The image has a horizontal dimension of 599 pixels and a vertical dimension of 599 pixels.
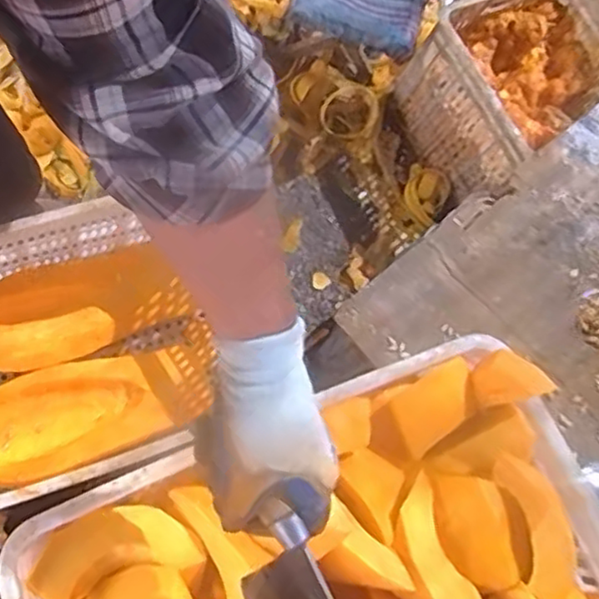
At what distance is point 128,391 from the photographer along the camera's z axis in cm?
108.1

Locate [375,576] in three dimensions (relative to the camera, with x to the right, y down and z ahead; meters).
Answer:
(0.057, 0.225, 0.589)

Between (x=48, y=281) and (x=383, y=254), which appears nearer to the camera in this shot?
(x=48, y=281)

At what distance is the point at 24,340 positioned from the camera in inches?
42.11

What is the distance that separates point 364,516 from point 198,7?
47.5 centimetres

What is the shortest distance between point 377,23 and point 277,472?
0.982m

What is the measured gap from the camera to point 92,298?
1127 millimetres

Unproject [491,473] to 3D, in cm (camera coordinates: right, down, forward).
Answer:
(17.5, 16.0, 68.6)

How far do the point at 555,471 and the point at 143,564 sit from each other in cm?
40.5

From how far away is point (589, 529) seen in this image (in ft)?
2.334

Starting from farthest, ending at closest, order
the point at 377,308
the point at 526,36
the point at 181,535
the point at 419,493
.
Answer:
the point at 526,36 → the point at 377,308 → the point at 419,493 → the point at 181,535

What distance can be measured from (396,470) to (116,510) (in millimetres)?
266

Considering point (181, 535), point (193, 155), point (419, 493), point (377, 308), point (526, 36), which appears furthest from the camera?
point (526, 36)

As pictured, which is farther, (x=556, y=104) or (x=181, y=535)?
(x=556, y=104)

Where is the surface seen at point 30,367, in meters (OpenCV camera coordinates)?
(-0.451, 0.115, 1.062)

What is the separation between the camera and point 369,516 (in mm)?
623

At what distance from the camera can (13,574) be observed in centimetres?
53.9

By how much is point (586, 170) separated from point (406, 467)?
0.730 metres

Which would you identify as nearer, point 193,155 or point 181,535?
point 193,155

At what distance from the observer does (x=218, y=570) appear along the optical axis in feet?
1.880

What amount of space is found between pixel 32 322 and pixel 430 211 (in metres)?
0.811

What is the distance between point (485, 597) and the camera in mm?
676

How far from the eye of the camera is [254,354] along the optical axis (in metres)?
0.394
